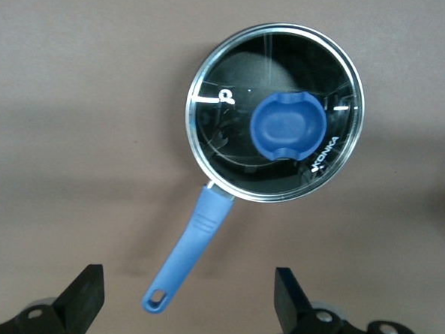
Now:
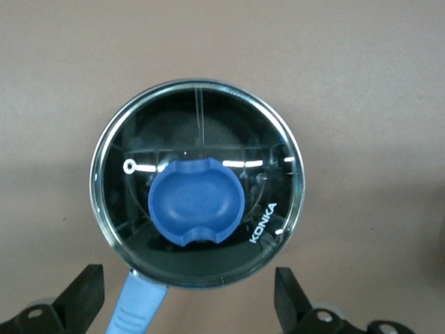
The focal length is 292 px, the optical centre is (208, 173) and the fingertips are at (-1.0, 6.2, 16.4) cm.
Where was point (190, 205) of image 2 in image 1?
[281, 129]
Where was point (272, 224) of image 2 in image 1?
[331, 154]
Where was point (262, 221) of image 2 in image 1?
[325, 150]
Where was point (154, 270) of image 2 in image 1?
[228, 184]
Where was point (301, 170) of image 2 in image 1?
[361, 112]
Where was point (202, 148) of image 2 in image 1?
[269, 88]
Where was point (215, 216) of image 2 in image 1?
[299, 140]
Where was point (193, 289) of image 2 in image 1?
[257, 201]
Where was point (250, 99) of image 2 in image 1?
[329, 46]
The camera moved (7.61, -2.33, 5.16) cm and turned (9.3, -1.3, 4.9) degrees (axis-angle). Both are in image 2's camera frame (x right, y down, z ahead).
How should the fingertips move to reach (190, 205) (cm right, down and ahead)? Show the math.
Same point in image 1: (281, 129)
Lens distortion: small
With the camera's turn undone = (281, 129) rotated by (-9.3, 1.3, -4.9) degrees = (285, 170)
Disparity in x = 285 - 190 = 95 px
Pixels from centre = 285 - 208 = 77 px
Depth = (focal length · move right - pixels from centre · move ahead) / disparity = (292 · 7.61 - 77 · 5.16) / 95 = (2222.12 - 397.32) / 95 = 1824.8 / 95 = 19.2 cm
Right of the camera = (x - centre x) · depth / focal length = (190 - 208) · 19.2 / 292 = -1.2 cm
Down from the camera = (y - centre y) · depth / focal length = (205 - 173) · 19.2 / 292 = 2.1 cm
Offset = (right, down, depth) - fingertips = (-1.2, 2.1, 19.2) - (-1.0, 6.2, 16.4) = (-0.2, -4.1, 2.8) cm
Between the fingers? no
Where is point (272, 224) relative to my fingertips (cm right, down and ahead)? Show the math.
Same point in image 1: (331, 154)
Lens distortion: small
With the camera's turn undone = (331, 154) rotated by (-9.3, 1.3, -4.9) degrees = (339, 191)
Disparity in x = 339 - 272 = 67 px
Pixels from centre = 339 - 208 = 131 px
Depth = (focal length · move right - pixels from centre · move ahead) / disparity = (292 · 7.61 - 131 · 5.16) / 67 = (2222.12 - 675.96) / 67 = 1546.16 / 67 = 23.1 cm
Right of the camera = (x - centre x) · depth / focal length = (272 - 208) · 23.1 / 292 = 5.1 cm
Down from the camera = (y - centre y) · depth / focal length = (224 - 173) · 23.1 / 292 = 4.0 cm
Offset = (right, down, depth) - fingertips = (5.1, 4.0, 23.1) - (-1.0, 6.2, 16.4) = (6.1, -2.2, 6.7) cm
Between the fingers? no
